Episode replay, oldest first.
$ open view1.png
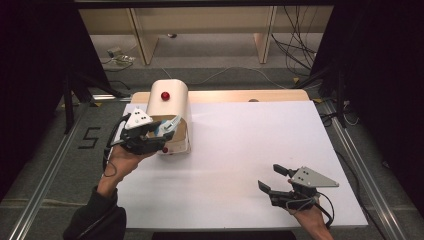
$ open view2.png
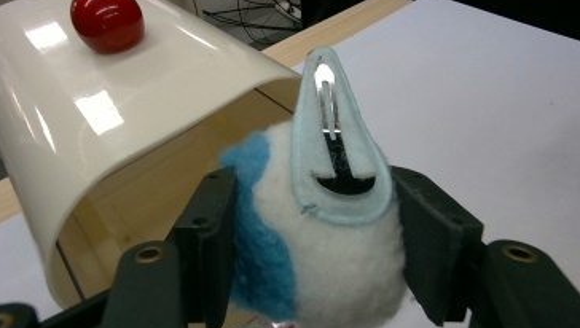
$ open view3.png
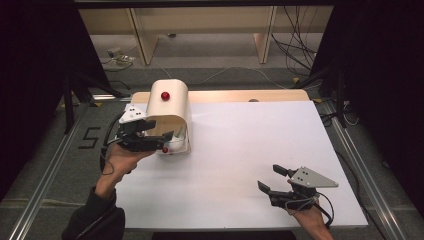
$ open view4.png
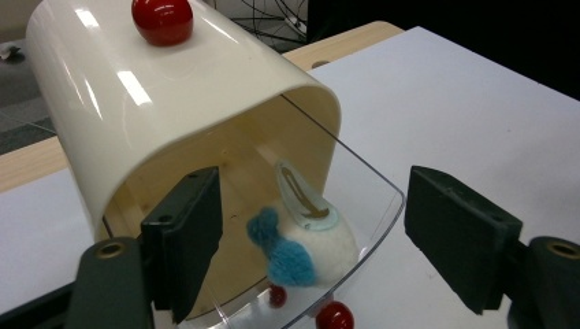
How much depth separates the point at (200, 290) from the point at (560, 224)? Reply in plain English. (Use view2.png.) The front-to-back separation from the point at (200, 290) back to the point at (560, 224) is 0.244 meters.
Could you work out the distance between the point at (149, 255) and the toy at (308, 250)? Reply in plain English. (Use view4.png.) The toy at (308, 250) lies at a distance from the point at (149, 255) of about 0.098 meters.
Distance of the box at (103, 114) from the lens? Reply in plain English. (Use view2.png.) From the lens, the box at (103, 114) is about 0.112 meters away.
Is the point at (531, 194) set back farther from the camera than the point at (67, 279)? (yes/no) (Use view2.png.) yes
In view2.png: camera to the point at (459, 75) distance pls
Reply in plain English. The point at (459, 75) sits 0.468 meters from the camera.
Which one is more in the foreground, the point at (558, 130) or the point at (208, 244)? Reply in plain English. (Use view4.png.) Looking at the point at (558, 130) and the point at (208, 244), what sits nearer the lens is the point at (208, 244).
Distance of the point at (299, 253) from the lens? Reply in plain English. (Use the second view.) The distance between the camera and the point at (299, 253) comes out to 0.076 meters.
